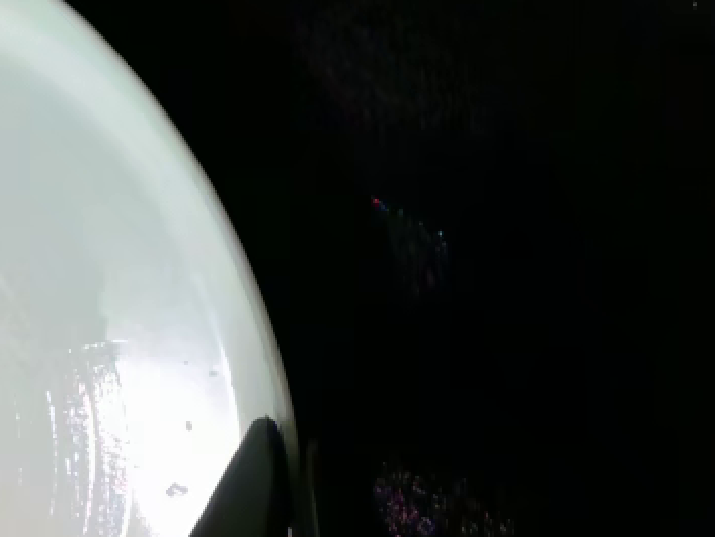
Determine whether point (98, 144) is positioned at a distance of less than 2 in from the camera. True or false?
false
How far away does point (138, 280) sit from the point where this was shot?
~4.2 in
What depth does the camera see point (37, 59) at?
~4.1 in
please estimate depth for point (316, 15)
~4.0 in
